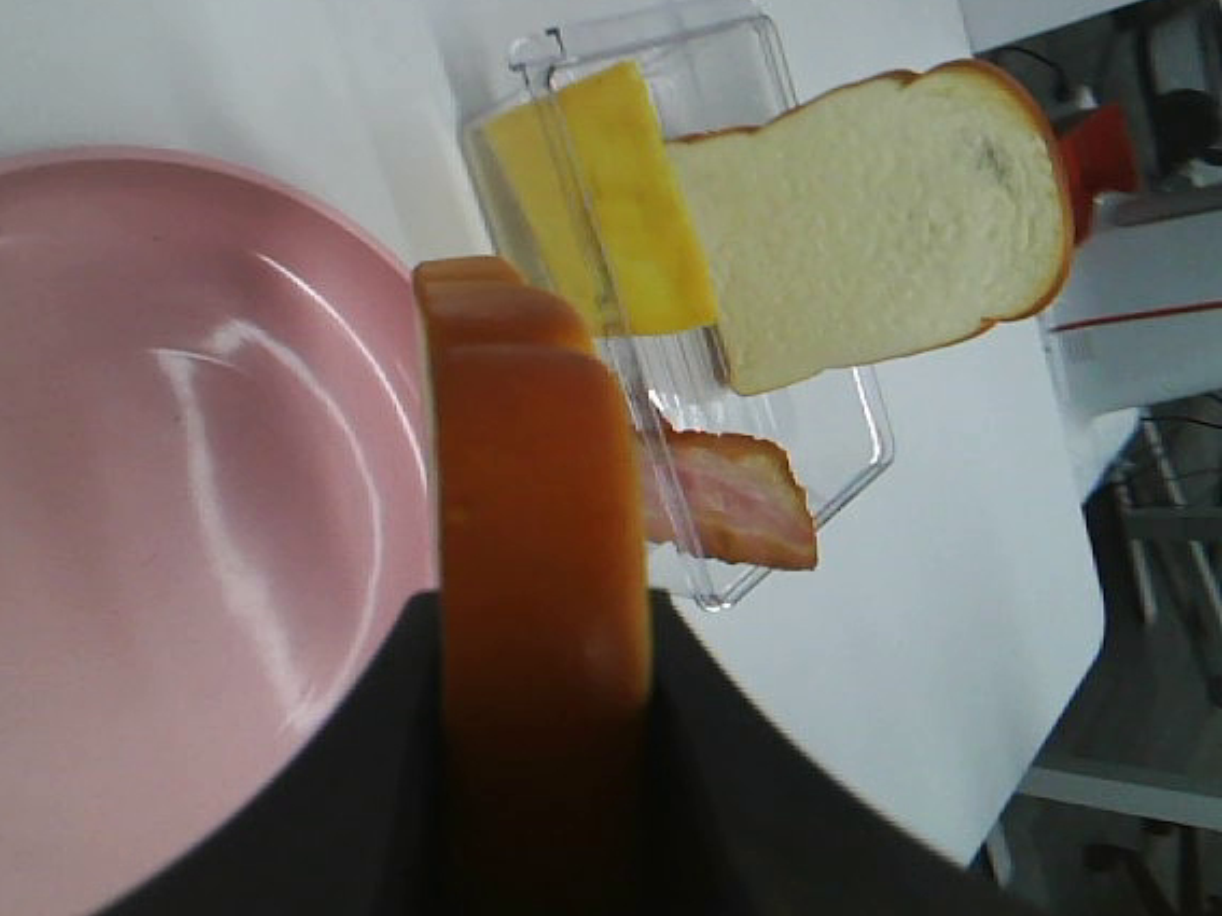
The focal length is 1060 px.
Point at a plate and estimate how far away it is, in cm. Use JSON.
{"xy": [136, 535], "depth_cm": 27.0}
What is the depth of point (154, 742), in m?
0.268
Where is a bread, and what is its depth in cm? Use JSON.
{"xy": [884, 223], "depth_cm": 38.7}
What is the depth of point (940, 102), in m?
0.369
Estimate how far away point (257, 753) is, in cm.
28.5
